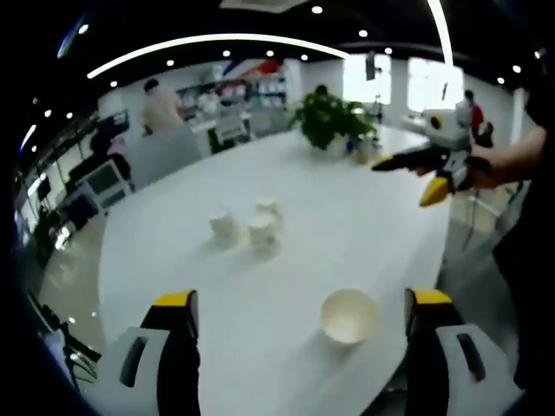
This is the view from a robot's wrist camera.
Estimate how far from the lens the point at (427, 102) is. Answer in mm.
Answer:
3360 millimeters
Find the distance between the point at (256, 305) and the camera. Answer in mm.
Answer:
296 millimeters
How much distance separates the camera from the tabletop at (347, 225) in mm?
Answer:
458 millimeters
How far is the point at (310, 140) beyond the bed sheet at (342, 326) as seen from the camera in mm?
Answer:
The camera can't see the bed sheet from here.
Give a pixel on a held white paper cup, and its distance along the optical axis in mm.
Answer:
This photo doesn't show any held white paper cup.
